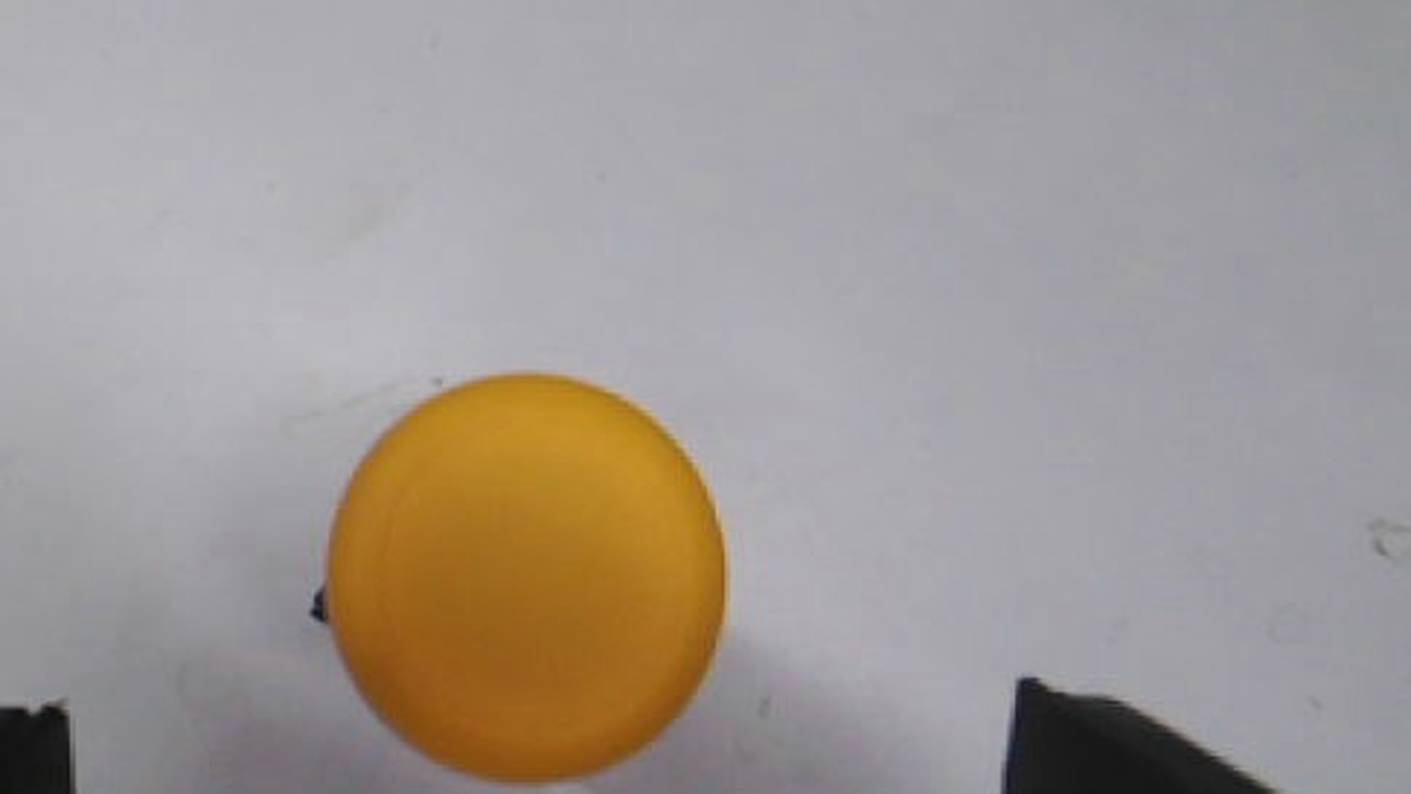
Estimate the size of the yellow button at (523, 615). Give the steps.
Actual size ≈ 3.9 cm
Edge pixels: (523, 376), (523, 783)
Size in the image = 783 - 376 = 407 px
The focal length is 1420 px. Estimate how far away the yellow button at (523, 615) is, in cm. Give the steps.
Distance = focal length * actual size / size in the image = 1420 * 3.9 / 407 = 13.6 cm
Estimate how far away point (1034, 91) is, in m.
0.23
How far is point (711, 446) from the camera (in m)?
0.22
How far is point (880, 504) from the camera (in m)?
0.22
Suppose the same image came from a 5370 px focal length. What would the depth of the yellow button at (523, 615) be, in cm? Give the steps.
Distance = focal length * actual size / size in the image = 5370 * 3.9 / 407 = 51.5 cm
